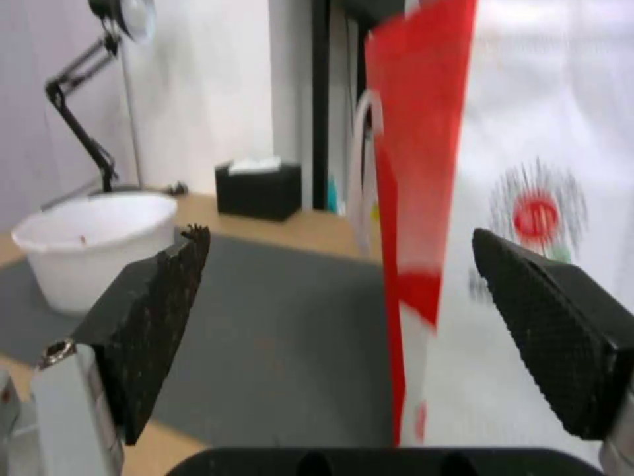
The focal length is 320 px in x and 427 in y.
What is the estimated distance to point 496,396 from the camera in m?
0.214

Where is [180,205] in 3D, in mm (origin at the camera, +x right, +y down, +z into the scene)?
(-414, -69, 965)

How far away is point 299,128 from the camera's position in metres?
1.059

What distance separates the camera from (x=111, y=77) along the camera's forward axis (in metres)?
1.040

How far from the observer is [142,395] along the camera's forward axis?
82 millimetres

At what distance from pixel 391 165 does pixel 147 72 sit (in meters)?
1.042

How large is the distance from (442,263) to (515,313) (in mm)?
120

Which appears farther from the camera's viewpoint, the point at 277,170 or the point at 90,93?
the point at 90,93

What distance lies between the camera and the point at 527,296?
9.8 cm

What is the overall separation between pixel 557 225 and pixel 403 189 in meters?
0.099

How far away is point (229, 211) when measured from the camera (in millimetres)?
875

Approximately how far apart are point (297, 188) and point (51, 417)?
0.828m

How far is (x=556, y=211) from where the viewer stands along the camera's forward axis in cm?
18.5

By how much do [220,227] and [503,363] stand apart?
0.702 metres

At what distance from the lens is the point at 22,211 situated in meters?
1.128

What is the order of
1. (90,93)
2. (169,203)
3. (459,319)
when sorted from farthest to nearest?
(90,93), (169,203), (459,319)

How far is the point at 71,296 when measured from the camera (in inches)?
18.85

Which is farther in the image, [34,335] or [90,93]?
[90,93]

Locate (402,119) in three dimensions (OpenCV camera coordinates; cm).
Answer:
(6.3, -6.5, 24.2)

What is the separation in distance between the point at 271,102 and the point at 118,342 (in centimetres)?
88.3

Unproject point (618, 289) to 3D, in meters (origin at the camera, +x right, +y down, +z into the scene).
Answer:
(0.164, 0.022, 0.175)

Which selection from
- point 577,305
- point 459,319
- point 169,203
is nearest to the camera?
point 577,305

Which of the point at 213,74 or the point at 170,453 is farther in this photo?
the point at 213,74
